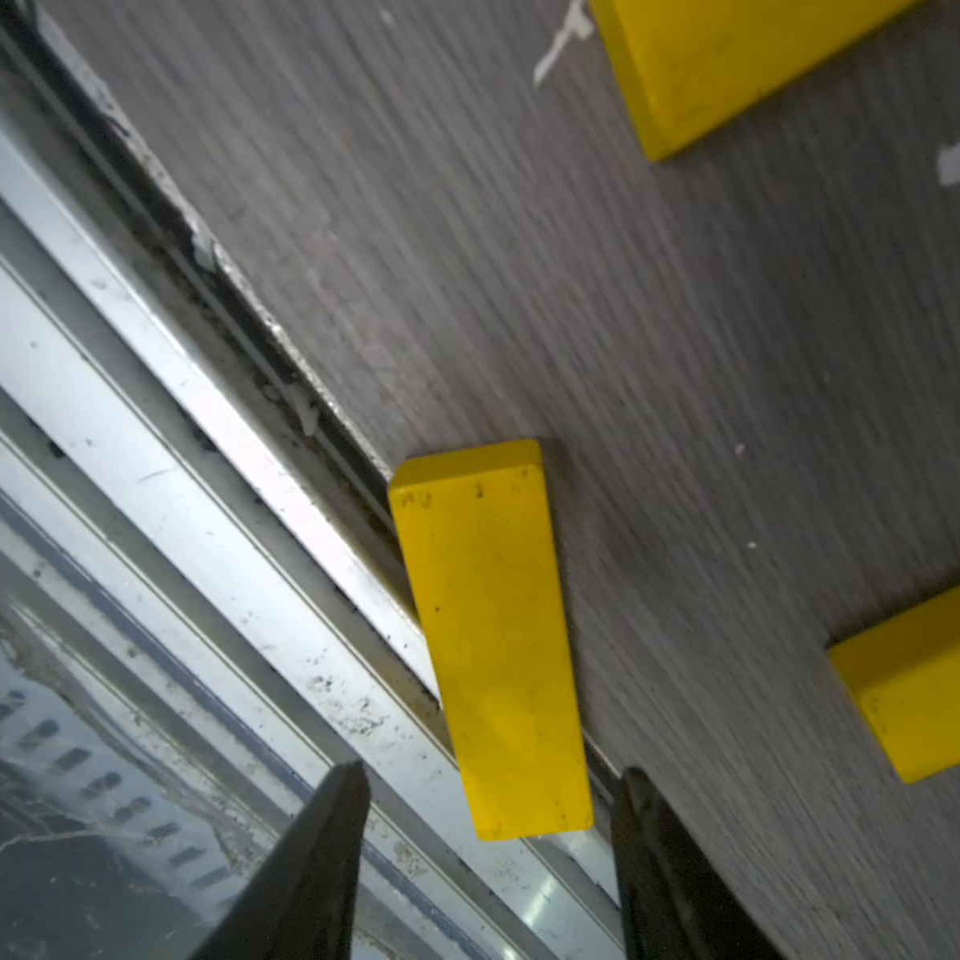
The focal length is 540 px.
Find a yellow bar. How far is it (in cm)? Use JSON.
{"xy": [470, 502], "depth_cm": 9.9}
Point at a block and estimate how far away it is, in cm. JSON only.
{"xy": [700, 58], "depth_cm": 7.4}
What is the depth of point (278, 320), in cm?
10.4
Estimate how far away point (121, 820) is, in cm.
16.2
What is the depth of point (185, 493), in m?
0.119
